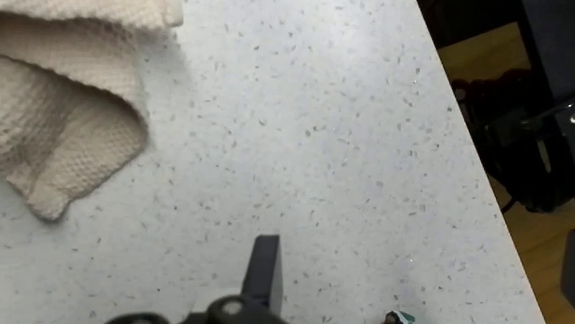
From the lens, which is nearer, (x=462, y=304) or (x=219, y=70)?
(x=219, y=70)

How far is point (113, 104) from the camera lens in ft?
0.828

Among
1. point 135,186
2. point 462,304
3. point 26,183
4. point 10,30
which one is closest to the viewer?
point 10,30

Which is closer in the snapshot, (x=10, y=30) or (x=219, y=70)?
(x=10, y=30)

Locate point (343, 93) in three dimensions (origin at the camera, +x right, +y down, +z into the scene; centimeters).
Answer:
(3.0, -3.5, 27.8)

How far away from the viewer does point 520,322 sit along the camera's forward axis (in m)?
0.299

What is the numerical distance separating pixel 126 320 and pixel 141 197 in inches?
6.46

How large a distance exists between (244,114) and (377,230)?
9.5 centimetres

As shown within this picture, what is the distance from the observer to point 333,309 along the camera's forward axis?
0.931 feet

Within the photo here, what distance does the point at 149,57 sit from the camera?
0.871 feet

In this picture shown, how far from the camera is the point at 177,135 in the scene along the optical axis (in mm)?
269

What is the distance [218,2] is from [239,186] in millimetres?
91

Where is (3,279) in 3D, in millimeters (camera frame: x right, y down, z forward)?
(-138, 57, 263)

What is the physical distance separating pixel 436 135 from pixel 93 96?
17.4 cm

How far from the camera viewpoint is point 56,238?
26.4 centimetres

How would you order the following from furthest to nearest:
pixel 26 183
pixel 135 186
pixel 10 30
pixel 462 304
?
pixel 462 304
pixel 135 186
pixel 26 183
pixel 10 30

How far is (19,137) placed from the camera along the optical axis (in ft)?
0.729

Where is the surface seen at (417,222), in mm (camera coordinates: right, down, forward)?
(72, 34, 287)

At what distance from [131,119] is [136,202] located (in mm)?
42

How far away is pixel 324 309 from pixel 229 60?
0.461ft

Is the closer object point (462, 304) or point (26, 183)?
point (26, 183)

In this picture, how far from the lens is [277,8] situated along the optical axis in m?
0.271

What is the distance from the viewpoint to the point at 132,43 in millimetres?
246
